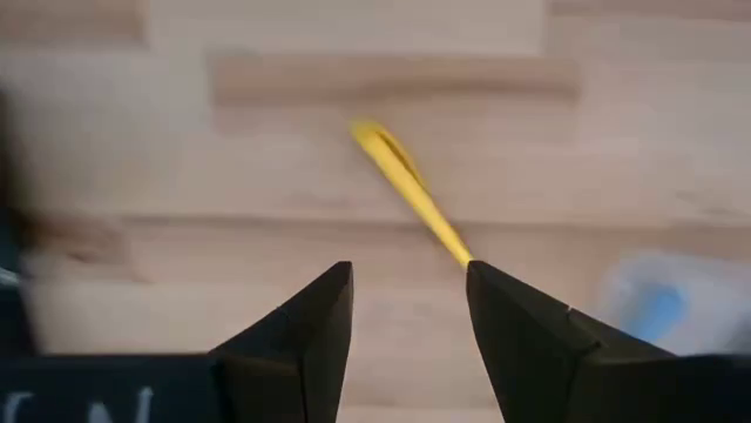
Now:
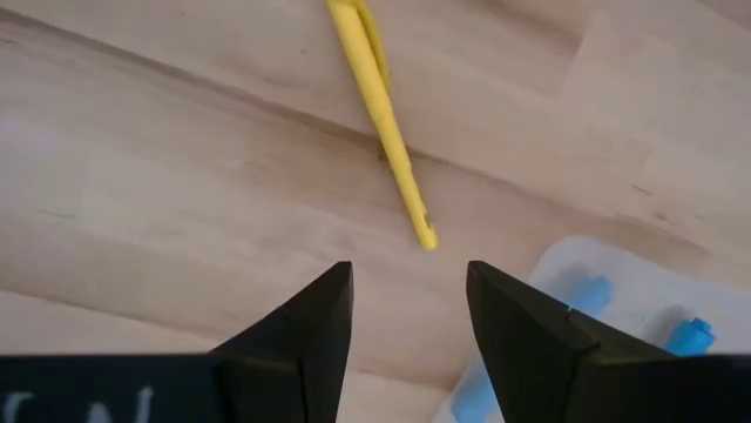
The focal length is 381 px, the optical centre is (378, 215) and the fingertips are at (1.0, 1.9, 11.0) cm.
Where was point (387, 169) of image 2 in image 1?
[437, 241]
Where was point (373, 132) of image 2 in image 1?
[418, 217]
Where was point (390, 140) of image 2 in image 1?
[427, 215]
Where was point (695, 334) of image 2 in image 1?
out of view
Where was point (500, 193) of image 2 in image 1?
[547, 235]
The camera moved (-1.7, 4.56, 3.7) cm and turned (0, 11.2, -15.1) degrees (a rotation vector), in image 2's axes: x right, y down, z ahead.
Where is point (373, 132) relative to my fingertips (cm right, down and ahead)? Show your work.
Match in image 1: (418, 217)
Lens distortion: small
Without the rotation = (418, 217) rotated by (0, -11.2, 15.1) degrees = (342, 218)
Shift in y = 218 - 132 = 86 px
Pixels from centre = 218 - 215 = 3 px
Depth = (focal length * move down - pixels from centre * move ahead) / shift = (381 * 4.56 - 3 * 3.7) / 86 = (1737.36 - 11.1) / 86 = 1726.26 / 86 = 20.1 cm
Right of the camera = (x - centre x) * depth / focal length = (373 - 378) * 20.1 / 381 = -0.3 cm
Down from the camera = (y - centre y) * depth / focal length = (132 - 215) * 20.1 / 381 = -4.4 cm
Offset = (right, down, depth) - fingertips = (-0.3, -4.4, 20.1) - (1.0, 1.9, 11.0) = (-1.3, -6.3, 9.1) cm
Is that point where the fingertips would close? no
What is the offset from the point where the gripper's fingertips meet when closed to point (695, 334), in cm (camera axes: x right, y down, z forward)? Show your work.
Match in image 1: out of view, so can't triangulate
Depth by eye: about 24.0 cm
Right of the camera: about 20.2 cm
Down from the camera: about 7.6 cm
Offset = (right, down, depth) - fingertips = (20.2, 7.6, 24.0) - (1.0, 1.9, 11.0) = (19.2, 5.7, 13.0) cm
Is that point where the fingertips would close? no
